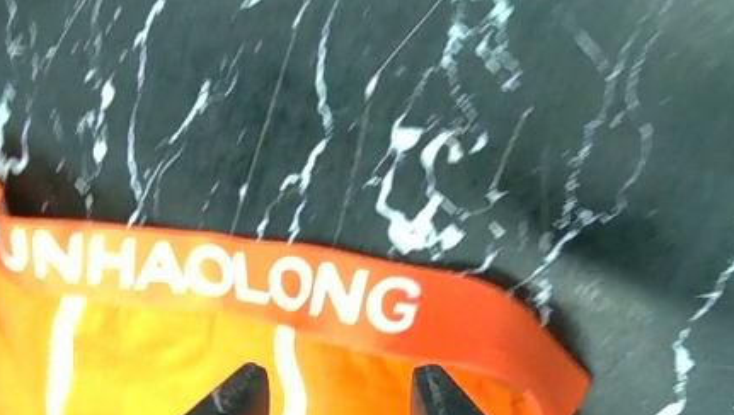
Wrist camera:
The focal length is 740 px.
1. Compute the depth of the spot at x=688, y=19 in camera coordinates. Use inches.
7.6 in
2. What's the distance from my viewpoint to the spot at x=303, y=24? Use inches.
9.7 in
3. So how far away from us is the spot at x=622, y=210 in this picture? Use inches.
8.2 in
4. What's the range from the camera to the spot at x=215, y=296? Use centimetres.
27.4 cm
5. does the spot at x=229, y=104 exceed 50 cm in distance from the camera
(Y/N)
N
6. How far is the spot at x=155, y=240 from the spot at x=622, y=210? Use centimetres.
17.0 cm
